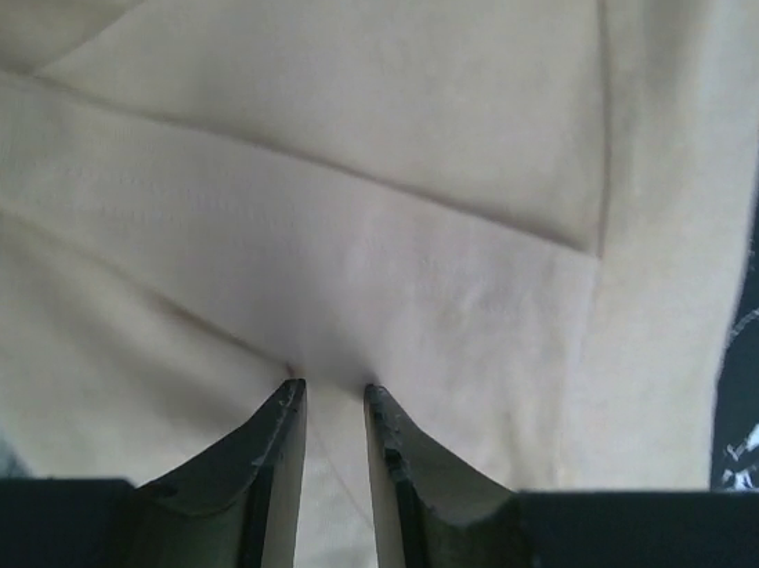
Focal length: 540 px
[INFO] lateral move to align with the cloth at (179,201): Left 3.8 cm
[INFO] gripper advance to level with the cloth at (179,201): 2.7 cm
